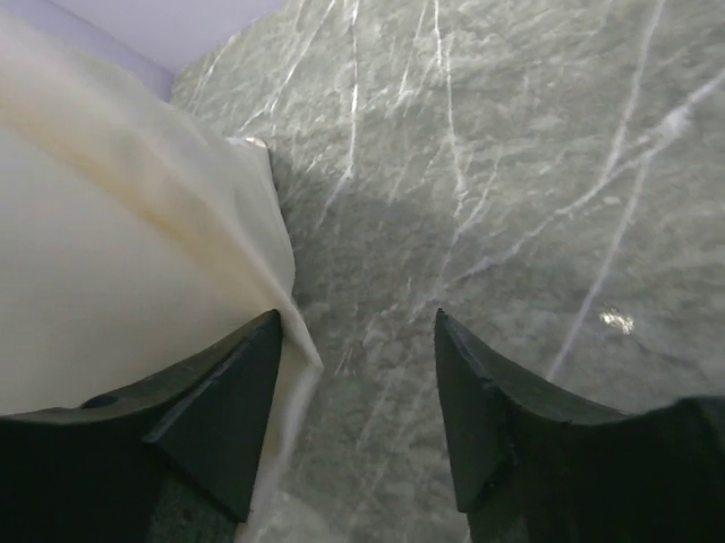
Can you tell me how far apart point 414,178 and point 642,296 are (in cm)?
19.6

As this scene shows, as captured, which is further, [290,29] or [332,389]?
[290,29]

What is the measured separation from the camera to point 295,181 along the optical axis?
48.4cm

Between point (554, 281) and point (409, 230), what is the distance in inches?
5.00

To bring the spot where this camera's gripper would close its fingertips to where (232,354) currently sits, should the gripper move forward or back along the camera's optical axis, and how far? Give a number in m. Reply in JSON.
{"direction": "back", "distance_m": 0.045}

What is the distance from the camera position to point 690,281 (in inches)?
9.35

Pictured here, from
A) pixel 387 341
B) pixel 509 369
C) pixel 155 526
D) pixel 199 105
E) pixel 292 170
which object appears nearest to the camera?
pixel 155 526

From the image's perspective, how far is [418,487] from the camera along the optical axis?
1.035 feet

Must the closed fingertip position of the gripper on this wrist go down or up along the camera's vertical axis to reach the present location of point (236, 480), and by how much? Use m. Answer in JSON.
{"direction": "down", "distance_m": 0.031}

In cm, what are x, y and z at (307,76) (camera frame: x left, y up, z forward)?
(7.4, 22.3, 51.0)

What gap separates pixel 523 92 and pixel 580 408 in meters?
0.307

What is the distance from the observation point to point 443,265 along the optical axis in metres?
0.340

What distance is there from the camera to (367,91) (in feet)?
1.438

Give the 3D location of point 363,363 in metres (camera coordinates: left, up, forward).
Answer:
(0.007, -0.078, 0.371)

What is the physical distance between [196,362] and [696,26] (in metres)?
0.327

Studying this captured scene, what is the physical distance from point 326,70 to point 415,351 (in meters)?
0.328

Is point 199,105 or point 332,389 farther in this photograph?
point 199,105

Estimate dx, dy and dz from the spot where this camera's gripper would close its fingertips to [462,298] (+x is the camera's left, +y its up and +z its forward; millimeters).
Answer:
(-71, -2, 175)

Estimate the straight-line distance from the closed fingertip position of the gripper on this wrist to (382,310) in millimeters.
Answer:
222

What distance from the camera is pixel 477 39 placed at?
14.33 inches

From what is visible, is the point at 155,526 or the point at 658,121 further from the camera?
the point at 658,121

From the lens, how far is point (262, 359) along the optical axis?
0.125 m

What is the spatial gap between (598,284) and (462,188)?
0.408ft

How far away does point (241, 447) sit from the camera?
0.351 feet

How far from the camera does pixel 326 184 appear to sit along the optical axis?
17.63 inches

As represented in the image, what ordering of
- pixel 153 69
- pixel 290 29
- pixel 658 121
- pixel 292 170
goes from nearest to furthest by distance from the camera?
pixel 658 121 < pixel 292 170 < pixel 290 29 < pixel 153 69

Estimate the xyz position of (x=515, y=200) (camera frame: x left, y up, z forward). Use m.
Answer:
(-0.101, 0.048, 0.313)
